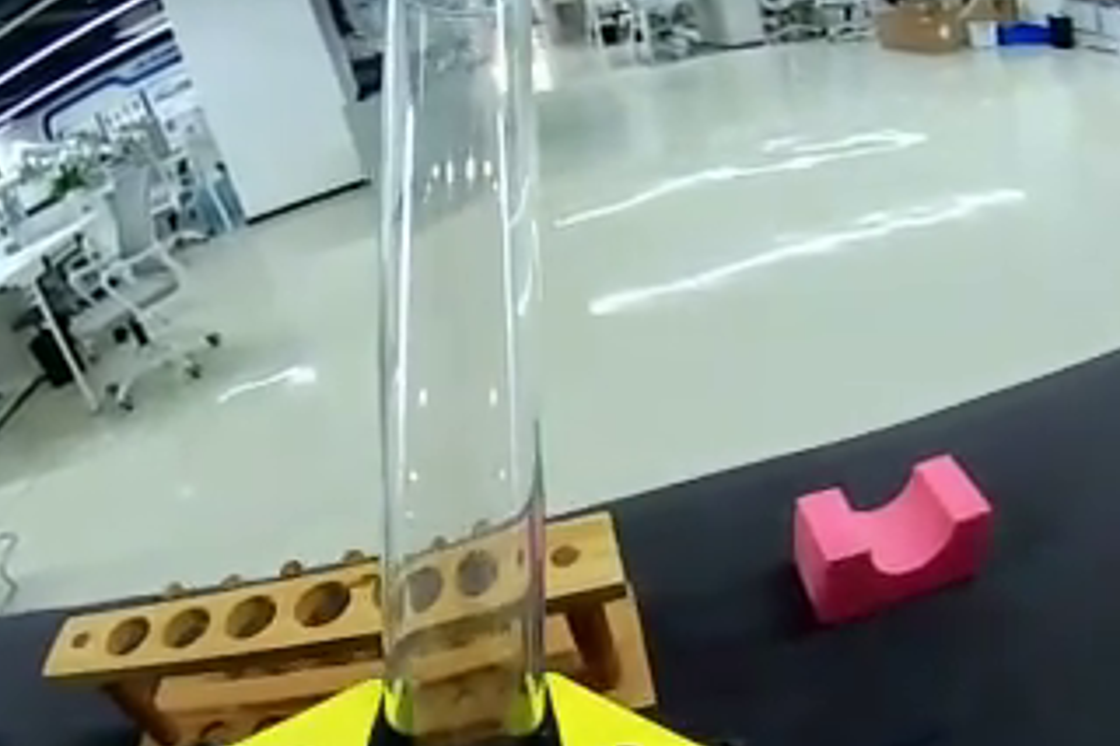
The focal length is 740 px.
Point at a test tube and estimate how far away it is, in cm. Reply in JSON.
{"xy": [467, 520], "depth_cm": 9.2}
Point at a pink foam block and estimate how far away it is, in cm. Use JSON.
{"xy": [862, 562], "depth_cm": 25.9}
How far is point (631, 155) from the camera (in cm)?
384.1
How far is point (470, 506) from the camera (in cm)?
9.2
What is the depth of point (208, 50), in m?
4.342
